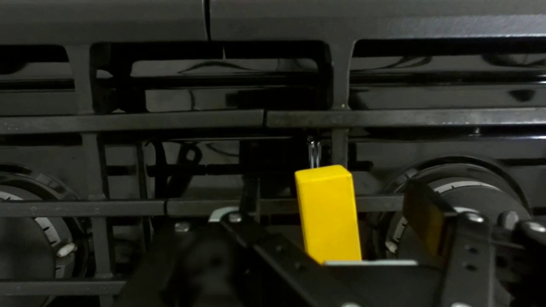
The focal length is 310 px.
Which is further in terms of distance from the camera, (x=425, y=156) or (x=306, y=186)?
(x=425, y=156)

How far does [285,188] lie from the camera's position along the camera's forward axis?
22.7 cm

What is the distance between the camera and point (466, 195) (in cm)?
21.5

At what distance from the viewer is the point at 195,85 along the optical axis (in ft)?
0.715

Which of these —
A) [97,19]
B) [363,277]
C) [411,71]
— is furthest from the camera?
[411,71]

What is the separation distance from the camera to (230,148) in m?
0.224

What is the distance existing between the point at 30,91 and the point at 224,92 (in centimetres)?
13.8

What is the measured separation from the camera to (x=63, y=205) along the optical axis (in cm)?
18.3

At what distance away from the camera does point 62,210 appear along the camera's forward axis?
18.3 centimetres

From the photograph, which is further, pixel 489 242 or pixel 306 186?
pixel 306 186

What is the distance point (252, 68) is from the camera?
0.703 feet

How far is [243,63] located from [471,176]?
7.16 inches

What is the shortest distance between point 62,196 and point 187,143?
11.5 cm

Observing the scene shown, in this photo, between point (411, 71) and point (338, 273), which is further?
point (411, 71)

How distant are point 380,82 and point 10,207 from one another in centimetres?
24.2

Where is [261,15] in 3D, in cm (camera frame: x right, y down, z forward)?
(-0.8, -7.6, 17.1)

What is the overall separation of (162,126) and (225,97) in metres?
0.054

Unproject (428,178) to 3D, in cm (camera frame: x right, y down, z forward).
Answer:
(11.1, 1.7, 22.7)

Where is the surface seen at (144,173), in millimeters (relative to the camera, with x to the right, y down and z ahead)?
(-93, 13, 223)

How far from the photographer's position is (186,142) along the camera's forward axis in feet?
0.730

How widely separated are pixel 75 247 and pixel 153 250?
0.196m

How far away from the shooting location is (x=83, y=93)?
0.184 m

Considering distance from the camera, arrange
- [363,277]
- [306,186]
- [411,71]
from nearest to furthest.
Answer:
1. [363,277]
2. [306,186]
3. [411,71]
